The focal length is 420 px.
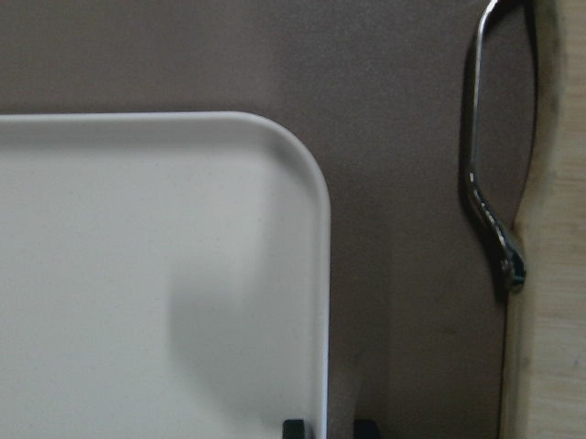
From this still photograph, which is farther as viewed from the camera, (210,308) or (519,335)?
(210,308)

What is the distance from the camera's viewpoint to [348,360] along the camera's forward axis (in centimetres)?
14.7

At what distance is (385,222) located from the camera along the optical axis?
0.479ft

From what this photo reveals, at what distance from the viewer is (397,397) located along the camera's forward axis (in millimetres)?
145

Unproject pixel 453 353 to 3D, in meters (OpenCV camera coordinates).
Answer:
(0.054, 0.046, 0.142)

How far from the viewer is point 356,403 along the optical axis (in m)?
0.147

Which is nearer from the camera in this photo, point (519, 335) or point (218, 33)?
point (519, 335)

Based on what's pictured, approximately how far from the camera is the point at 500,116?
0.141 meters

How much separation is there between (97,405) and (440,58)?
0.176 m

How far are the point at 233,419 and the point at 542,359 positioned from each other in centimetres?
10.5

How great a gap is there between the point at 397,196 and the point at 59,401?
5.82 inches

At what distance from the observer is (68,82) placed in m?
0.162

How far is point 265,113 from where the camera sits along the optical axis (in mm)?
151

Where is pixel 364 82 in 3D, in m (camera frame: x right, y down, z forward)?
(0.024, -0.047, 0.147)

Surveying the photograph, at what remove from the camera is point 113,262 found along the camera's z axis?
15.9cm

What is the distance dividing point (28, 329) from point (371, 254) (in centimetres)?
13.3

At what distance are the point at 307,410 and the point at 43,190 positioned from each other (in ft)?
0.421

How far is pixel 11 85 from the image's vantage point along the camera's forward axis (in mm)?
165

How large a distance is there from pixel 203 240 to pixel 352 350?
6.6cm

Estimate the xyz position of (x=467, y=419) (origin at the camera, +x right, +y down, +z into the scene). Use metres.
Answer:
(0.058, 0.068, 0.142)
